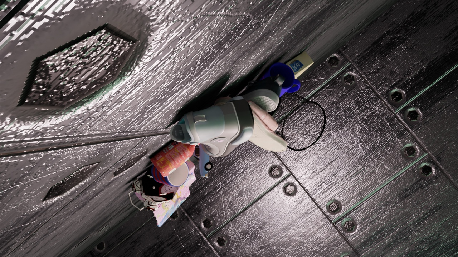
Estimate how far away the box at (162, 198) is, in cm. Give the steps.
Edge pixels: (188, 160), (143, 208)
Real size across the line of sight ≈ 22.2 cm
Size in pixels = √((188 − 143)² + (208 − 160)²) = 66 px
Focal length ≈ 330 px
Depth = focal length × real size / size in pixels = 330 × 22.2 / 66 = 111.0 cm
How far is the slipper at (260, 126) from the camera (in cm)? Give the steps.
Edge pixels: (215, 101), (285, 150)
Real size across the line of sight ≈ 21.6 cm
Size in pixels = √((285 − 215)² + (150 − 101)²) = 85 px
Depth = focal length × real size / size in pixels = 330 × 21.6 / 85 = 83.9 cm
